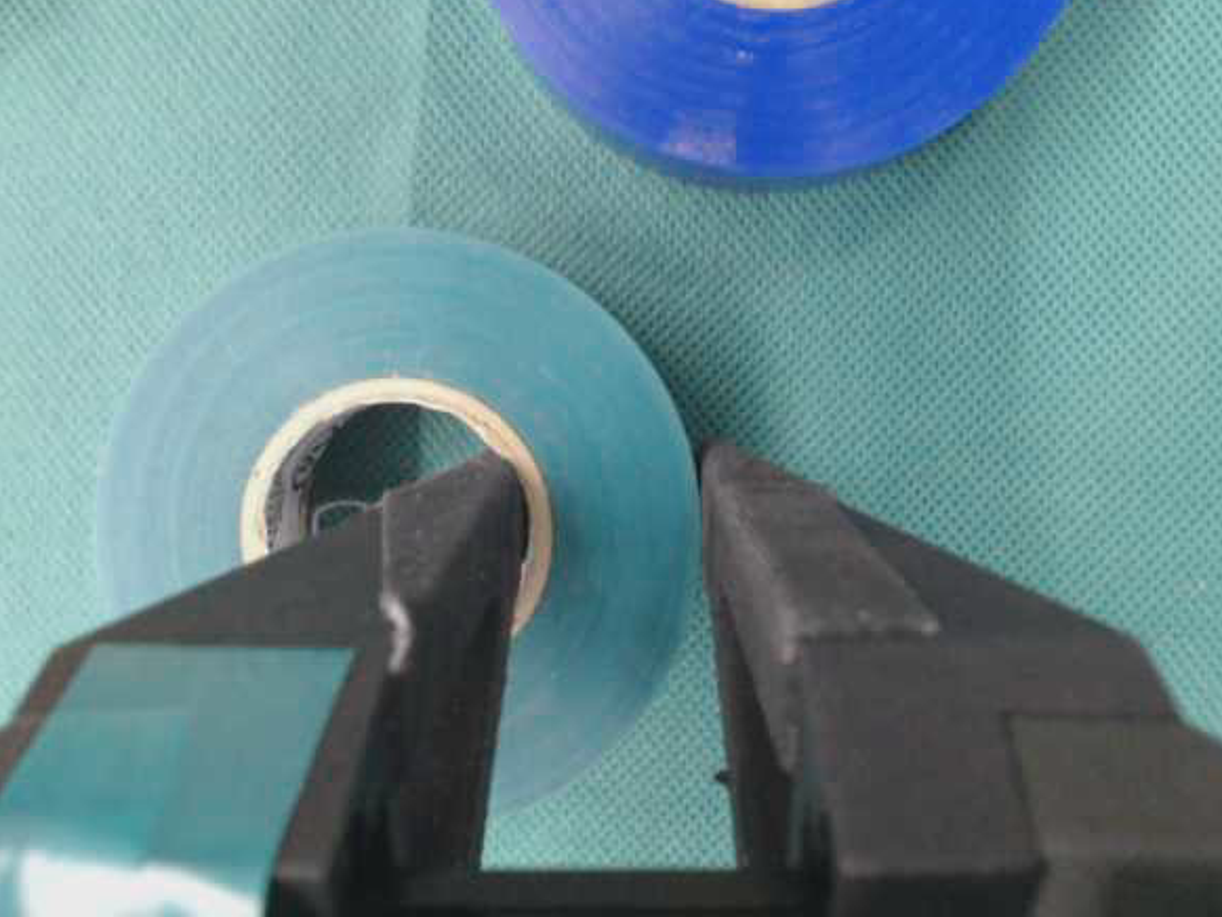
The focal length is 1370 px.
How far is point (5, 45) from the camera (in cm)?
17.9
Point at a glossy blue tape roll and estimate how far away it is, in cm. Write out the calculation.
Pixel: (735, 80)
Edges: (518, 44), (1037, 44)
Span in the image = 1037 - 518 = 519 px
Physical span ~ 6.0 cm
Distance = focal length * physical span / span in the image = 1370 * 6.0 / 519 = 15.8 cm
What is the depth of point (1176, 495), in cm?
17.6
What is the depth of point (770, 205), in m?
0.177
